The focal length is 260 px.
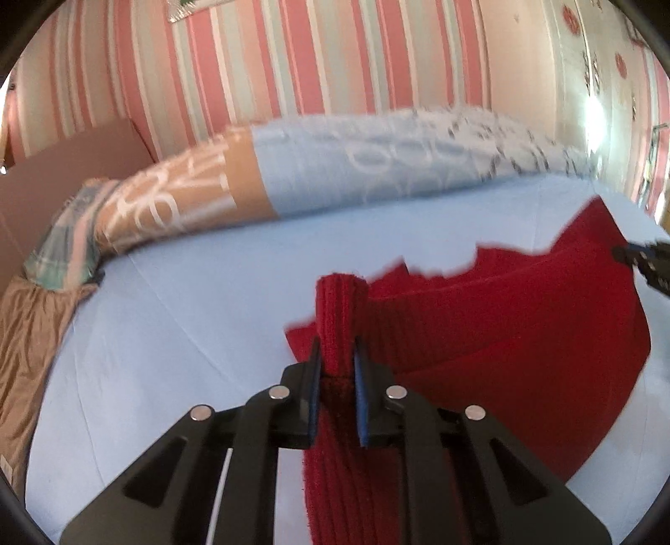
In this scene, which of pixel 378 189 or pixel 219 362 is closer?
pixel 219 362

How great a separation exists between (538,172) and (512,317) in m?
0.697

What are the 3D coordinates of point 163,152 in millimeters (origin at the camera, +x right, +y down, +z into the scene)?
(-1050, -750, 1187)

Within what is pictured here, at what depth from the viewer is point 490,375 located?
140 mm

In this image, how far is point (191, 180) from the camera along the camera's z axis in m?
0.501

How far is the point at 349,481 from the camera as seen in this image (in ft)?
0.279

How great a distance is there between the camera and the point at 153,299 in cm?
39.9

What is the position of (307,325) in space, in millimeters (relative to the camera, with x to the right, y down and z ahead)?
(-33, 59, 295)

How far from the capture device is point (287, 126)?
618 millimetres

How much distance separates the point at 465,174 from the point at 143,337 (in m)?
0.739

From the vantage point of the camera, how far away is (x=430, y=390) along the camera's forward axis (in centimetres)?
13.9

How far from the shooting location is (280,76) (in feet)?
3.489

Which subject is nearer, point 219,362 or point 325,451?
point 325,451

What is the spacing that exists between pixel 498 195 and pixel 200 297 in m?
0.687

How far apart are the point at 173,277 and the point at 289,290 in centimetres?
27.0

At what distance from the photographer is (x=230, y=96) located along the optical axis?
1084 mm

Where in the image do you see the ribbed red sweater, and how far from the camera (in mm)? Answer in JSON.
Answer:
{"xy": [503, 327], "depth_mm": 160}

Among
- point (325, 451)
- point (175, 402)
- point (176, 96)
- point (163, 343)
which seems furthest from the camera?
point (176, 96)
